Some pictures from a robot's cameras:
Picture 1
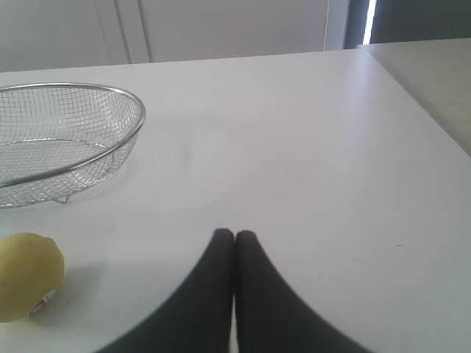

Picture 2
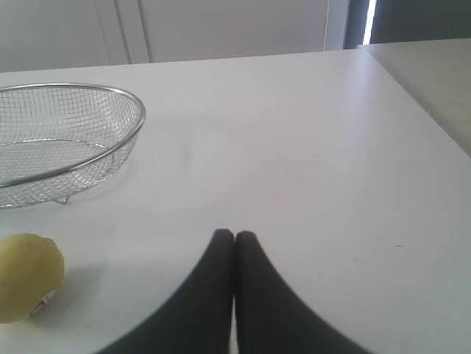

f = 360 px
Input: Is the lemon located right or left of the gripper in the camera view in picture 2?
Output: left
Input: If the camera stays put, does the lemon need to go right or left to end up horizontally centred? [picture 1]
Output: right
